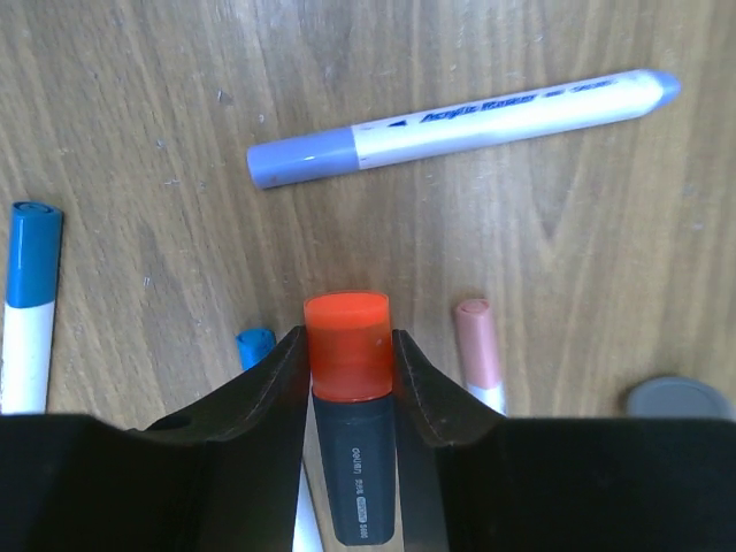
When the highlighter at pixel column 349, row 324 and the dusty pink cap are compared by camera distance, the farther is the dusty pink cap.
Measured point to point, the highlighter at pixel column 349, row 324 and the dusty pink cap at pixel column 474, row 319 are 5 cm apart.
The length of the blue-capped marker at pixel column 619, row 97 is about 12 cm.
